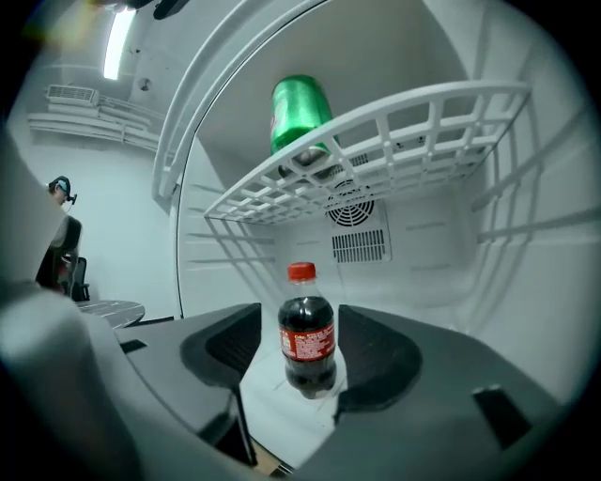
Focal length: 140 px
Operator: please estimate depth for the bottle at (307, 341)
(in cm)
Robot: 11.3 centimeters.
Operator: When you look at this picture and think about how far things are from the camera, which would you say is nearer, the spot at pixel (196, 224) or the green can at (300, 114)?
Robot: The green can at (300, 114).
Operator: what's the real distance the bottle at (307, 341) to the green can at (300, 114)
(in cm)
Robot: 19.7 centimeters.
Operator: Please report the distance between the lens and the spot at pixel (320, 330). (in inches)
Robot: 4.6 inches.
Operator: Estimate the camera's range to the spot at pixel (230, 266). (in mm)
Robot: 227 millimeters.
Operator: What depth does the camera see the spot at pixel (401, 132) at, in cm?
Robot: 7.0 centimeters.
